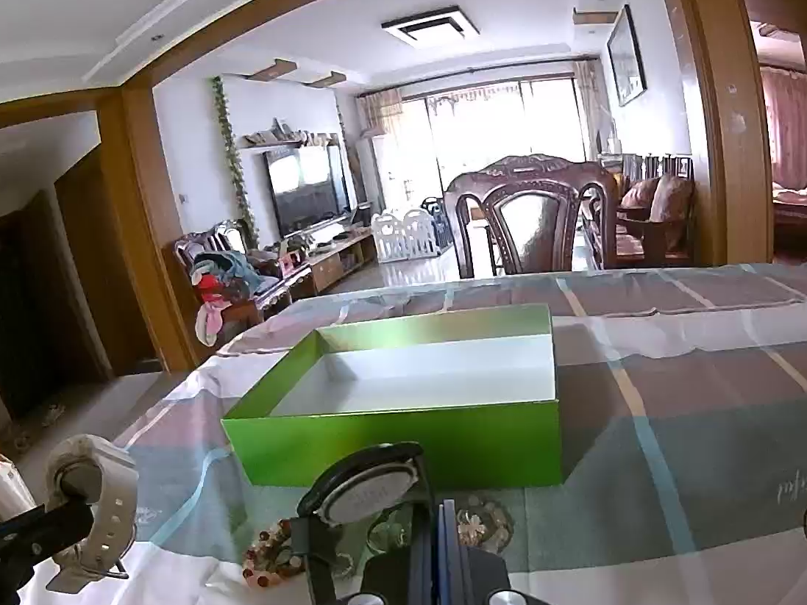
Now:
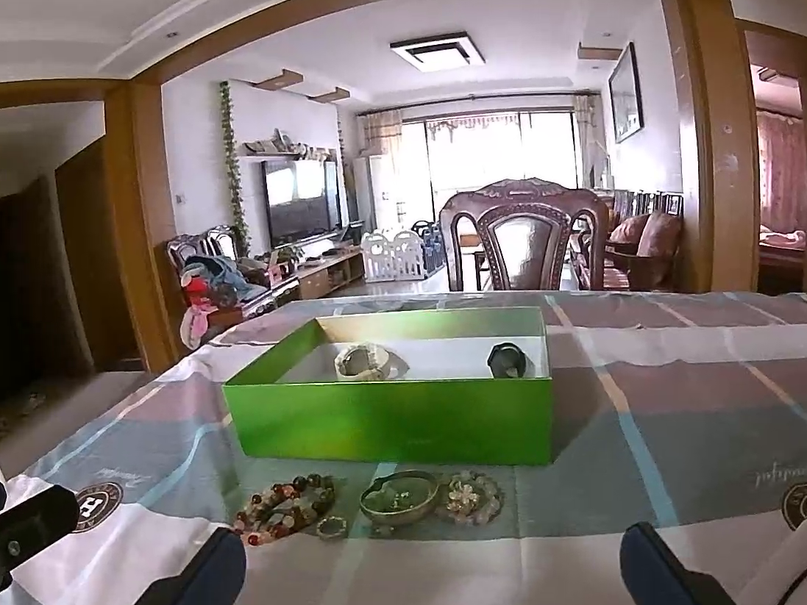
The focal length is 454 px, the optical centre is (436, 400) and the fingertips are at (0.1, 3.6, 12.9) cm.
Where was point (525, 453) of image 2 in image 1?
[535, 473]
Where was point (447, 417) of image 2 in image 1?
[454, 435]
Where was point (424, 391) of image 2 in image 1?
[428, 411]
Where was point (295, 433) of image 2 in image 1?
[300, 459]
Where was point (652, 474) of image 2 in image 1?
[668, 490]
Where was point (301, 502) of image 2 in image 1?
[307, 538]
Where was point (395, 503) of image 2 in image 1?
[401, 539]
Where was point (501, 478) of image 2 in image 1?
[510, 503]
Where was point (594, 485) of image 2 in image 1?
[608, 507]
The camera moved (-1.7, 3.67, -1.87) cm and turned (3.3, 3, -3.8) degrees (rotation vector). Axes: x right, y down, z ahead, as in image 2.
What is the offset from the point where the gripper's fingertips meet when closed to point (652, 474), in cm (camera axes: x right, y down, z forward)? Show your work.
Match in image 1: (668, 490)
Lens distortion: too large to triangulate
Depth ≈ 31.6 cm
Right of the camera ≈ 16.5 cm
Down from the camera ≈ 5.7 cm
From the fingertips = (right, down, depth) − fingertips = (16.5, 5.7, 31.6) − (0.1, 3.6, 12.9) = (16.4, 2.1, 18.7) cm
If I closed now, would that point be between the fingertips? no
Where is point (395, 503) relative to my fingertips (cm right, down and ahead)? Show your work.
Match in image 1: (401, 539)
Lens distortion: small
With the camera's turn undone = (401, 539) rotated by (-3.3, -3, 3.8) degrees = (366, 566)
Disparity in y = 566 − 503 = 63 px
Pixels from centre = 566 − 400 = 166 px
Depth = (focal length × move down − pixels from centre × move ahead) ÷ disparity = (454 × 3.67 − 166 × (-1.87)) ÷ 63 = (1666.18 − (-310.42)) ÷ 63 = 1976.6 ÷ 63 = 31.4 cm
Right of the camera ≈ -2.9 cm
Down from the camera ≈ 7.3 cm
From the fingertips = (right, down, depth) − fingertips = (-2.9, 7.3, 31.4) − (0.1, 3.6, 12.9) = (-3.0, 3.7, 18.5) cm
If I closed now, would that point be between the fingertips? no
